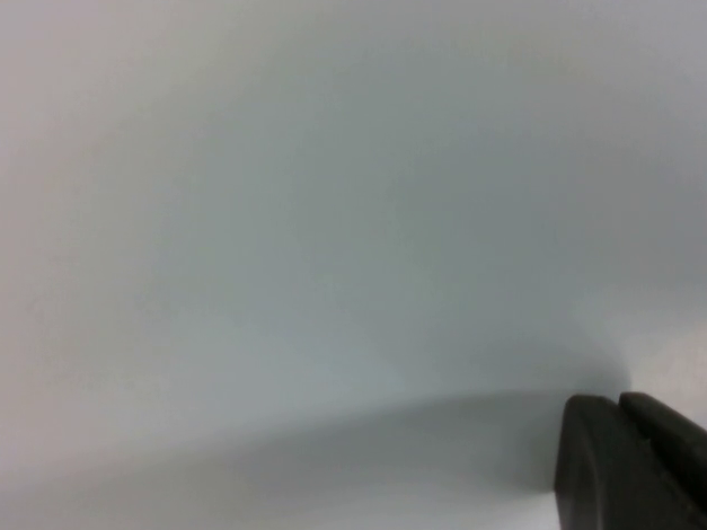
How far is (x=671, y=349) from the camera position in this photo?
0.388 ft

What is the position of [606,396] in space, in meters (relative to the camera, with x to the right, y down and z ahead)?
(0.043, 0.022, 0.116)

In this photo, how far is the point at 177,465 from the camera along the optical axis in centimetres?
9.9

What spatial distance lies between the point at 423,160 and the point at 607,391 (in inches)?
1.97

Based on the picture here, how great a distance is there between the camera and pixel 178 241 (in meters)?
0.100

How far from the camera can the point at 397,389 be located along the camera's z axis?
0.352 ft

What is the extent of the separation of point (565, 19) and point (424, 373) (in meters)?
0.063

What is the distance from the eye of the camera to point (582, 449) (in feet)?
0.324

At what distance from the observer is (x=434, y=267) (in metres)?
0.109

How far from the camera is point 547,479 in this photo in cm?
11.4

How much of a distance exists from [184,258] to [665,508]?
0.070 m

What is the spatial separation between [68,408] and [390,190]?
57mm

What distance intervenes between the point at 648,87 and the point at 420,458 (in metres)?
0.074

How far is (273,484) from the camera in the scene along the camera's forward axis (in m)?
0.102

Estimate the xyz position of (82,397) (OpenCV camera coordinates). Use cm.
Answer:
(-3.8, 1.9, 9.6)

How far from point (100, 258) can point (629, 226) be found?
0.280 feet

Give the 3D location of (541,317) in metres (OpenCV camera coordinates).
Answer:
(0.031, 0.009, 0.113)

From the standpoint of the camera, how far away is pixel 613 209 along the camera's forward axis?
0.382 feet
